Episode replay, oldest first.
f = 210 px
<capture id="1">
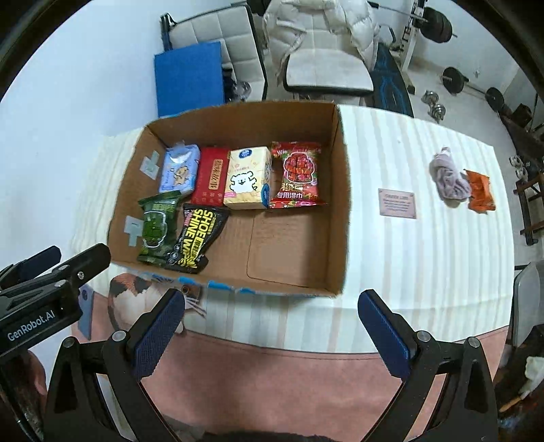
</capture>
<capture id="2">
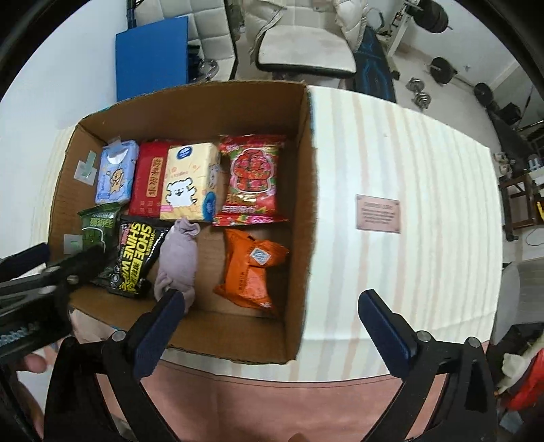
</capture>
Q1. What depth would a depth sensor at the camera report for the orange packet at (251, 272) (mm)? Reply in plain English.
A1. Estimated at 217 millimeters.

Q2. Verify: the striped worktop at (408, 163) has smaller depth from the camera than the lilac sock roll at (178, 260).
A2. No.

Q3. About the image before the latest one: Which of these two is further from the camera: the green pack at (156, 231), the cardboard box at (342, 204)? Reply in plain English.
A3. The farther one is the green pack.

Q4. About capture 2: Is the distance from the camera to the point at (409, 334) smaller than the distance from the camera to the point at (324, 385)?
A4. Yes.

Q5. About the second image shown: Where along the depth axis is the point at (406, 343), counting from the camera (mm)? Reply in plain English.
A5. Around 63 millimeters.

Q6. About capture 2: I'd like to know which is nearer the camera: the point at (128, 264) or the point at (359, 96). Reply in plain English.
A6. Closer: the point at (128, 264)

